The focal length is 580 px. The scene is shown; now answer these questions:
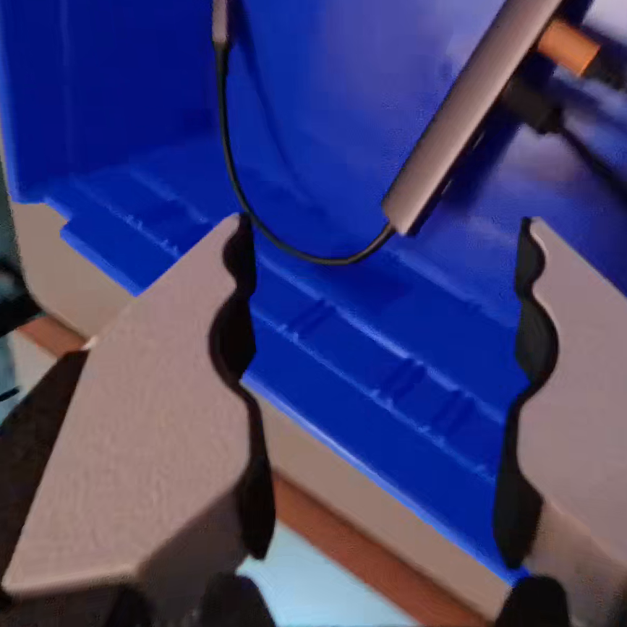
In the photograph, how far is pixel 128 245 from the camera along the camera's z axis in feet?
0.865

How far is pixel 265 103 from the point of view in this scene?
0.293m

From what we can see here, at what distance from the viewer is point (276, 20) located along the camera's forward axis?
0.269m

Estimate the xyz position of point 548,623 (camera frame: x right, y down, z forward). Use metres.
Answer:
(0.023, 0.030, 0.057)

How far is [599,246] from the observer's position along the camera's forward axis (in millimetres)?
215

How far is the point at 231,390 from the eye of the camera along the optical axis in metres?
0.087

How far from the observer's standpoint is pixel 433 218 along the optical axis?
25.9 centimetres

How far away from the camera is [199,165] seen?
31.2cm

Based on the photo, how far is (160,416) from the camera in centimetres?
8.5

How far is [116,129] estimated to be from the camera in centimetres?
29.0
